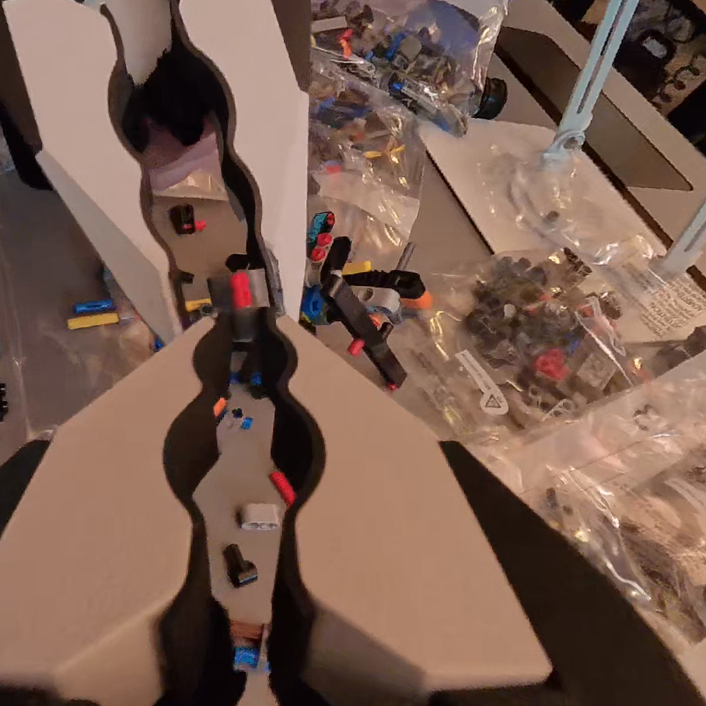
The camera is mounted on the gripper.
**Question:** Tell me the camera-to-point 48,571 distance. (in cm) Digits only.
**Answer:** 6.7

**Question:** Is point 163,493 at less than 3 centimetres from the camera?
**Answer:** no

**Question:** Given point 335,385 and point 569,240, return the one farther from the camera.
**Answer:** point 569,240

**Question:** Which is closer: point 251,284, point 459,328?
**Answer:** point 251,284

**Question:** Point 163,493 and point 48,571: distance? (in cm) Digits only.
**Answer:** 1.8

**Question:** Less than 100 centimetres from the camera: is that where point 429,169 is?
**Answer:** yes

